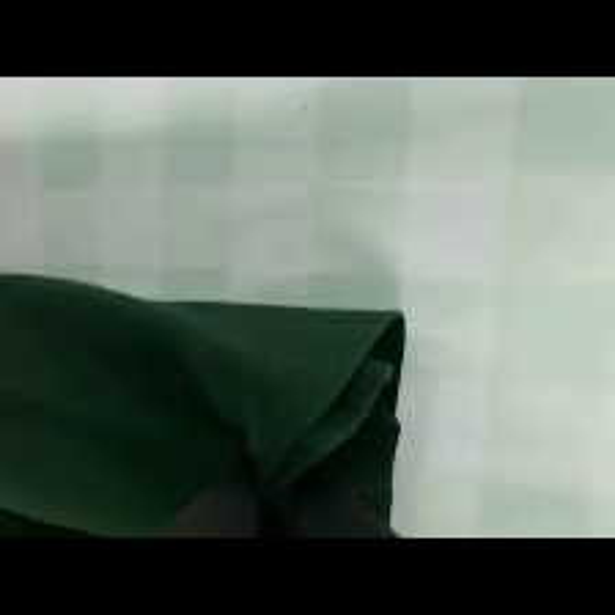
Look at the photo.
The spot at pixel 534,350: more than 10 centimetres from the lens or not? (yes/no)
Yes
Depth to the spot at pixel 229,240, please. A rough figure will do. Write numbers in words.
Thirty centimetres
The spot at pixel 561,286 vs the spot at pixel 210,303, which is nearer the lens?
The spot at pixel 561,286
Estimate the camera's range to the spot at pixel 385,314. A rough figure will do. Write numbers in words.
Twenty-seven centimetres
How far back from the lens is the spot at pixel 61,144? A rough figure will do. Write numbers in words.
Thirty-four centimetres
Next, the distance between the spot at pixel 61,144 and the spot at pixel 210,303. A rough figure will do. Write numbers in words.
Twelve centimetres
